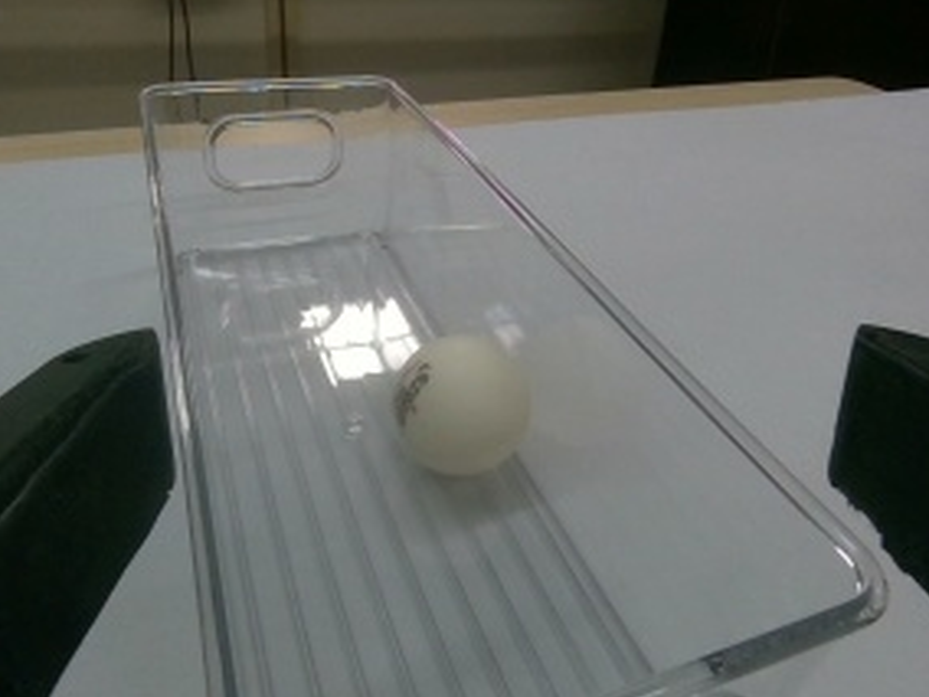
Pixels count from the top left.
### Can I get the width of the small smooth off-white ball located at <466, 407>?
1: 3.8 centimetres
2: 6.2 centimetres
1

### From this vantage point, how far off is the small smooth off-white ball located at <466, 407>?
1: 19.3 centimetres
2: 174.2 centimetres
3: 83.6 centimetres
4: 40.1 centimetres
1

